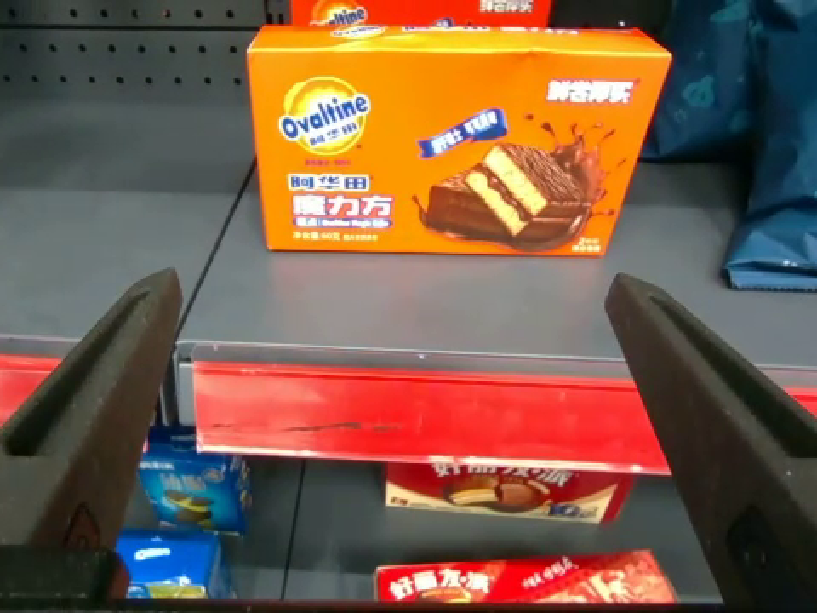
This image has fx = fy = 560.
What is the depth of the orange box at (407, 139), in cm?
26.5
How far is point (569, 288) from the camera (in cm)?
28.3
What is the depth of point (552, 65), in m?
0.241
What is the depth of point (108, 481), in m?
0.087
